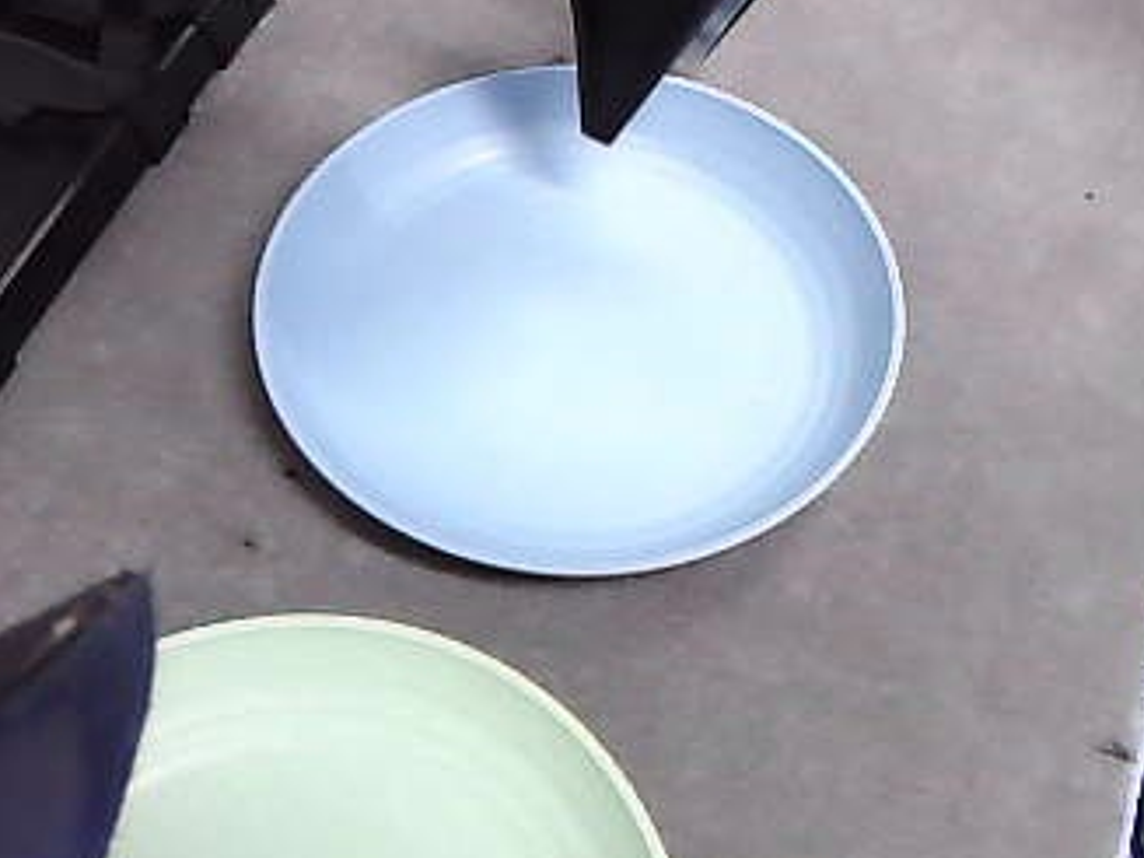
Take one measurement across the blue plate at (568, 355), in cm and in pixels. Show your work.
True size: about 19.9 cm
Edges: (257, 320), (900, 320)
Size in pixels = 900 - 257 = 643 px
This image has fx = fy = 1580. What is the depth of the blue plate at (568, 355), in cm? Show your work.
Depth = focal length * true size / size in pixels = 1580 * 19.9 / 643 = 48.9 cm
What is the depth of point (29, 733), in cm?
10.9
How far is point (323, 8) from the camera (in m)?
0.599
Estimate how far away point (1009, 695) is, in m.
0.444
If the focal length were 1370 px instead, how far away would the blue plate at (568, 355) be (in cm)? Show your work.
Depth = focal length * true size / size in pixels = 1370 * 19.9 / 643 = 42.4 cm
